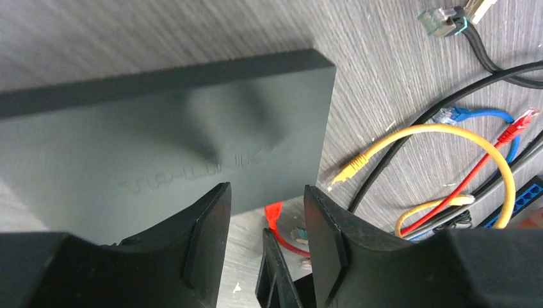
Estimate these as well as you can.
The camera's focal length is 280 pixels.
1. Need the farther of the point at <324, 99> and the point at <343, 241> from the camera.
The point at <324, 99>
2. Tell me the distance from the viewpoint to the point at <477, 206>.
44.5 centimeters
3. Which one is deeper in the image, the point at <223, 99> or the point at <326, 97>?
The point at <326, 97>
4. The point at <49, 67> is how far from the point at <223, 99>?
7.5 centimeters
5. Please tell me the depth of the point at <49, 67> as seen from the camera.
11.8 centimeters
6. What distance is the point at <305, 67> from the camera at?
13.7 centimeters
